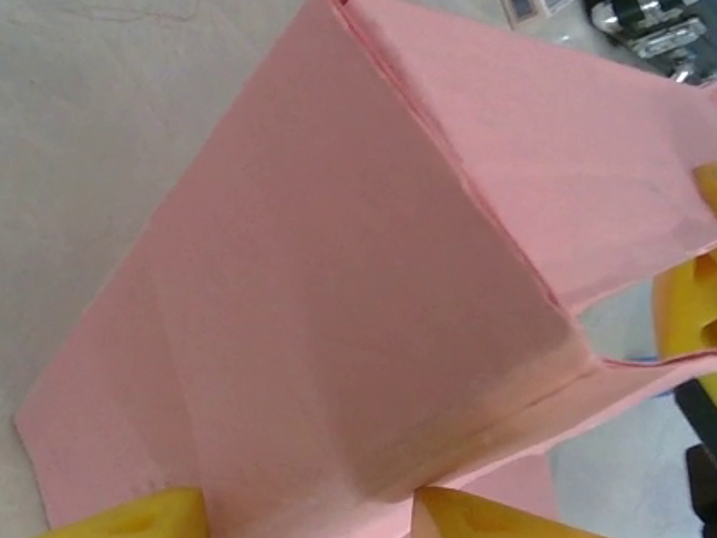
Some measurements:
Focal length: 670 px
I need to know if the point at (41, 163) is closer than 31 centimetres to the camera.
yes
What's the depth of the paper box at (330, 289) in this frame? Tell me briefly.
I'd say 7.2 centimetres.
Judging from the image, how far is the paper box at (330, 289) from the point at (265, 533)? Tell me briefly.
Somewhere around 3.6 centimetres.
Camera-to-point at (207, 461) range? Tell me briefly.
Its depth is about 8.8 centimetres.
